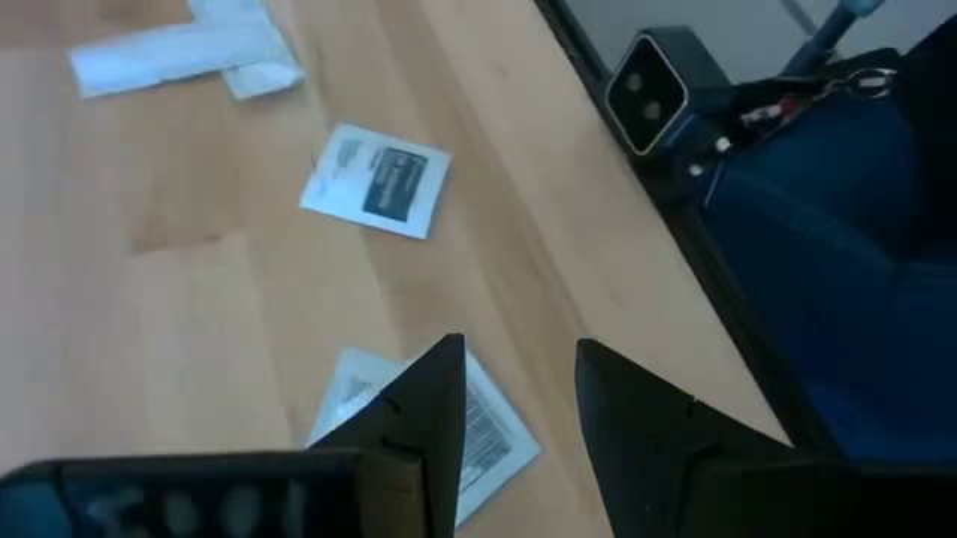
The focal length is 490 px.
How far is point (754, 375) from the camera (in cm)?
21.0
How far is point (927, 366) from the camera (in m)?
0.324
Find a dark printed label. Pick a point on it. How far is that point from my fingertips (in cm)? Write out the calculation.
Where the fingertips would meet: pixel (527, 358), depth ≈ 11.0 cm
Dark printed label: pixel (399, 169), depth ≈ 22.4 cm
Ahead = object depth − fingertip depth = 22.4 − 11.0 = 11.4 cm
Right of the fingertips ≈ -4.8 cm
Down from the fingertips ≈ -6.7 cm
Distance = √(ahead² + right² + down²) = √(11.4² + (-4.8)² + (-6.7)²) = 14.1 cm
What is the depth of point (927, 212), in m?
0.473
